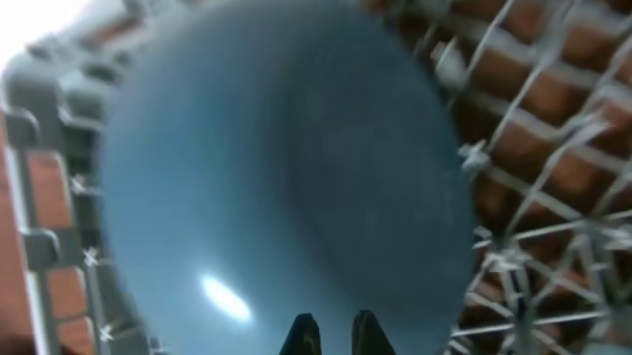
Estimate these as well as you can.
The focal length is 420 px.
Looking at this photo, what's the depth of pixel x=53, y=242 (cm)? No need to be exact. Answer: It's 33 centimetres away.
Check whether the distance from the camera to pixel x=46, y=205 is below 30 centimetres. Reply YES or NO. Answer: NO
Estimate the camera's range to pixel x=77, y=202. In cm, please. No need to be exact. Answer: 36 centimetres, roughly.
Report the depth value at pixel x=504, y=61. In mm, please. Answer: Looks like 253 millimetres.
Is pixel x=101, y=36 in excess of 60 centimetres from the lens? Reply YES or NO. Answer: NO
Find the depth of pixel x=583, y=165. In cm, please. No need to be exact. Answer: 23 centimetres from the camera.
